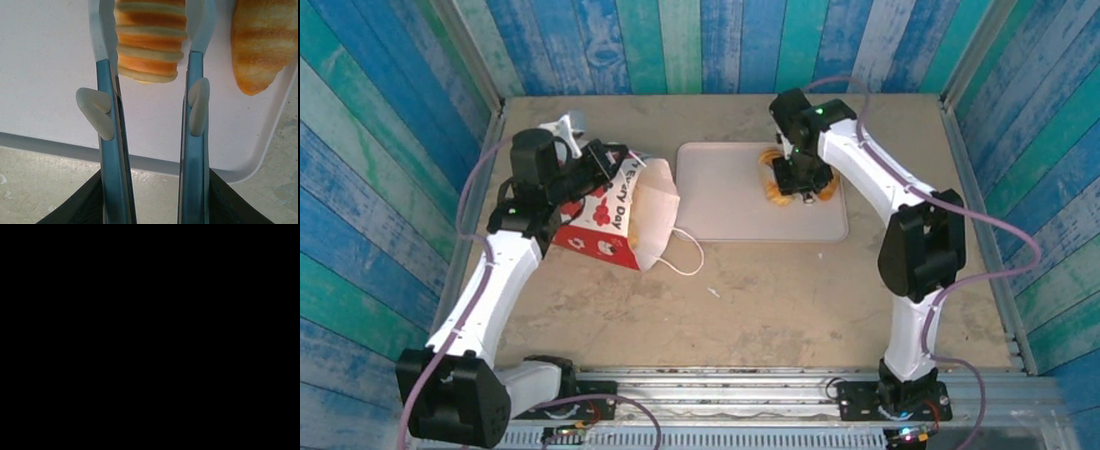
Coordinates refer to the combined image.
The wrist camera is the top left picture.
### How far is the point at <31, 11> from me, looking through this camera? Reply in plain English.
0.18 m.

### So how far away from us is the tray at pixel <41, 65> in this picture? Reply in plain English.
Approximately 0.19 m.

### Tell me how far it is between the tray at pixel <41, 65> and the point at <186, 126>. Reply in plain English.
They're about 0.17 m apart.

